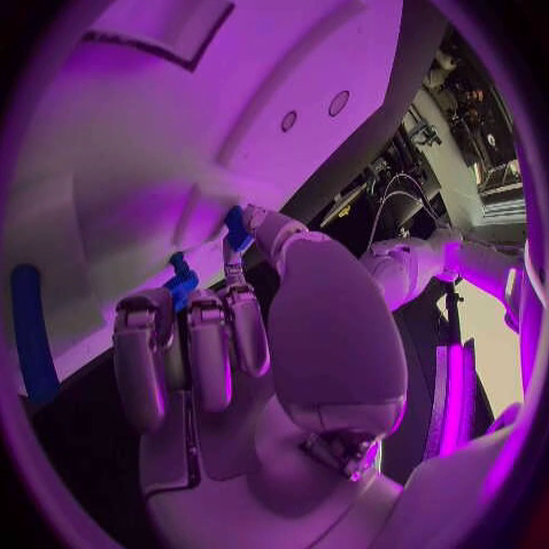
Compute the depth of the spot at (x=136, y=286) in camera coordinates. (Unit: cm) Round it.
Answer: 11 cm
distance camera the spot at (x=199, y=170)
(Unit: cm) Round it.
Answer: 8 cm
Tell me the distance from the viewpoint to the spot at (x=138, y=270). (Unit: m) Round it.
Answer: 0.10 m
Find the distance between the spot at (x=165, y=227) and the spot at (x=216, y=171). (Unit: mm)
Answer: 48 mm
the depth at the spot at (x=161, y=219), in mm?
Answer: 83 mm
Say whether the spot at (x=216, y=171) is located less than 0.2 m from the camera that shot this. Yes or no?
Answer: yes
